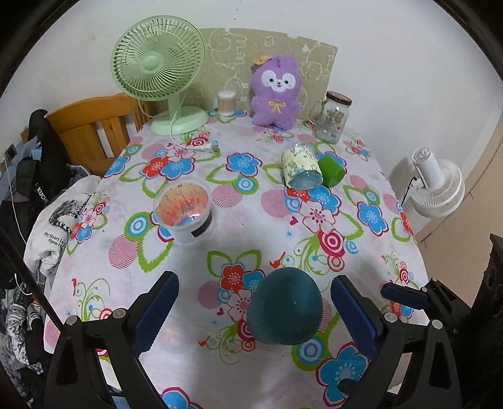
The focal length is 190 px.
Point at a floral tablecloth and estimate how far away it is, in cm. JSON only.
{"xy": [245, 226], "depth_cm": 29.6}
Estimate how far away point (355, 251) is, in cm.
28.6
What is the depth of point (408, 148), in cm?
59.5
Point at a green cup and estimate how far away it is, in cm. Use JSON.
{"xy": [332, 170], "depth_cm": 34.0}
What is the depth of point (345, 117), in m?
0.420
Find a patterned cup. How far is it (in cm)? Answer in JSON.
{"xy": [302, 167], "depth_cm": 31.2}
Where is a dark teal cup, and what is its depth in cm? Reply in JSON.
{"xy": [284, 310], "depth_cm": 12.7}
